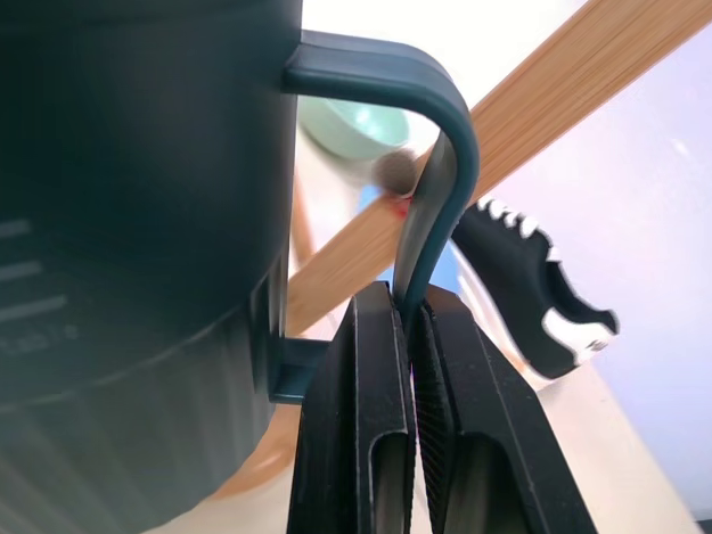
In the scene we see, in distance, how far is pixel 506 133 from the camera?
0.129 metres

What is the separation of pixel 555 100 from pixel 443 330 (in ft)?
0.273

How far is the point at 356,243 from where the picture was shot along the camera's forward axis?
16.4cm

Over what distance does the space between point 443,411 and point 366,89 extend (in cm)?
4.6

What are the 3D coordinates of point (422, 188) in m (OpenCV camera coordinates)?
(0.012, -0.015, 0.085)

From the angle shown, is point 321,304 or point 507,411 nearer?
point 507,411

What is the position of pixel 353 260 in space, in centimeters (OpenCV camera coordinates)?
(-0.1, -0.3, 16.7)

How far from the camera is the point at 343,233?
0.165 meters

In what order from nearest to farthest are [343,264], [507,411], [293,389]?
[507,411] → [293,389] → [343,264]

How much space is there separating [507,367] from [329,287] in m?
0.113

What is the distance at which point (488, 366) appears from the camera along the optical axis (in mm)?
69

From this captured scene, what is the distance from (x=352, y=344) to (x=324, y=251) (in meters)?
0.103

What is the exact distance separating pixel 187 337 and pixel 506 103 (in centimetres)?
10.5

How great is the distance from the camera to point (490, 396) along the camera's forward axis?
64 mm

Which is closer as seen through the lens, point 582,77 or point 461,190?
point 461,190

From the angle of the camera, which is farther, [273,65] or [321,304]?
[321,304]

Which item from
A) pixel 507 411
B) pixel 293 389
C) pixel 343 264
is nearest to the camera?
pixel 507 411

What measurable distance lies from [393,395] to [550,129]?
96mm

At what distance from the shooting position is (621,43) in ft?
0.368

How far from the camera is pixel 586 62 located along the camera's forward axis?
11.6 centimetres

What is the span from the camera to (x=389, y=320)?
0.076m

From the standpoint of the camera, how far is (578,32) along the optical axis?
117 millimetres

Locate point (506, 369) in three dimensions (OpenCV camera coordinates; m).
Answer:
(0.023, 0.016, 0.069)
